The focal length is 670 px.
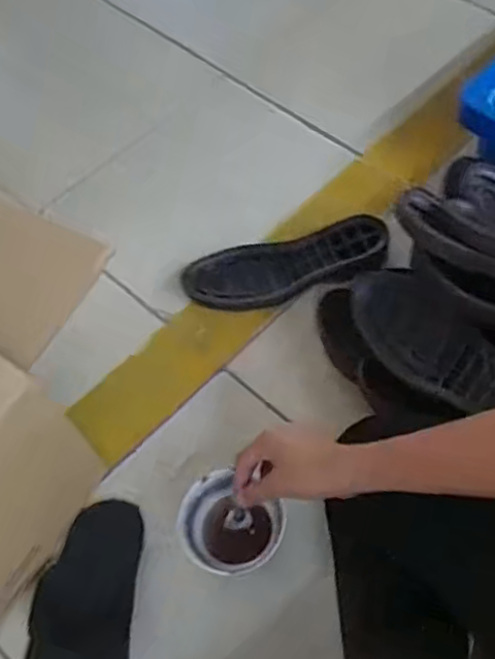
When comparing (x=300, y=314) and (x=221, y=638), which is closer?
(x=221, y=638)

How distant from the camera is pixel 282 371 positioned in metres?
0.855

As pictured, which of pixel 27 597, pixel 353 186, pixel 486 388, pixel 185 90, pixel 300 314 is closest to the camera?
pixel 486 388

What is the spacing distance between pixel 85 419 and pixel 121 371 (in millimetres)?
73

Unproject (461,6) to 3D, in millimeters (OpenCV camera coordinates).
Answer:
(389, -575, 1235)

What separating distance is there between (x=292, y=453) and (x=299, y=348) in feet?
1.011

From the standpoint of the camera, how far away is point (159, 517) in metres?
0.758

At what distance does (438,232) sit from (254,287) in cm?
31.1

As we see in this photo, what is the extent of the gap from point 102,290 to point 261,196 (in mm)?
325

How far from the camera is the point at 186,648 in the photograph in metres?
0.686

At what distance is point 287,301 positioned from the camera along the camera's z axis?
898 millimetres

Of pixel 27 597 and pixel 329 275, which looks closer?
pixel 27 597

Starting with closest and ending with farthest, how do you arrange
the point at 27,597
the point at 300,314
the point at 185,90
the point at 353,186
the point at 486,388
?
the point at 486,388, the point at 27,597, the point at 300,314, the point at 353,186, the point at 185,90

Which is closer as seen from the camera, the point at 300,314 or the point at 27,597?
the point at 27,597

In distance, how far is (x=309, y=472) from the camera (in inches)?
22.13

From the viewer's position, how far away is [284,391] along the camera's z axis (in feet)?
2.764

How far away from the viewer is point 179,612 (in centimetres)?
70.8

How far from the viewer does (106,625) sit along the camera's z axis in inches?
27.32

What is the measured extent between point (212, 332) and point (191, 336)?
0.100 ft

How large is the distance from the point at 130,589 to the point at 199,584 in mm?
75

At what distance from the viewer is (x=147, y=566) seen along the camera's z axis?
0.732 meters

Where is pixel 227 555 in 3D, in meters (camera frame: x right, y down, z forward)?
(-0.021, 0.252, 0.720)

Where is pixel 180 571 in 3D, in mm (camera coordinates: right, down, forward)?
(-73, 273, 729)
